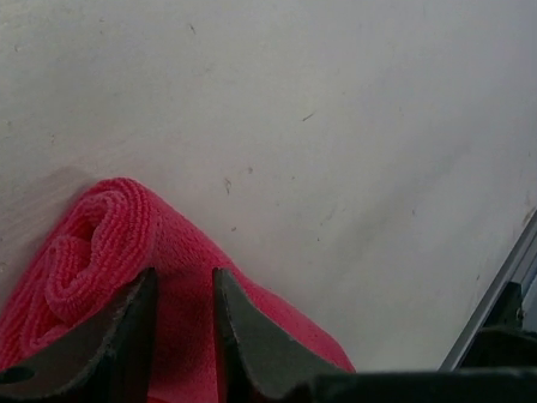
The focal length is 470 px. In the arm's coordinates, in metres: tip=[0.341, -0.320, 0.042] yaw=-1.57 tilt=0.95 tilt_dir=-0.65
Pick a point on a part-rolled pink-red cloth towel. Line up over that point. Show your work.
Part-rolled pink-red cloth towel: pixel (121, 229)
Spot straight below the gripper: (179, 272)
Offset right in the picture: about -0.020 m
Offset up in the picture: about 0.017 m
Picture right, in the arm's axes = (cos(yaw), sin(yaw)) = (cos(-1.57), sin(-1.57)) = (0.001, -1.000)
Picture up, in the arm's axes = (-sin(yaw), cos(yaw)) = (1.000, 0.001)
Move = offset right * picture right + offset up * picture up = -0.020 * (0.001, -1.000) + 0.017 * (1.000, 0.001) = (0.017, 0.020) m
Goal = tip + move = (0.341, -0.320) + (0.017, 0.020) = (0.358, -0.300) m
Distance to move = sqrt(0.017^2 + 0.020^2) = 0.026 m
Already lined up (within 0.02 m)? 0.026 >= 0.02, so no
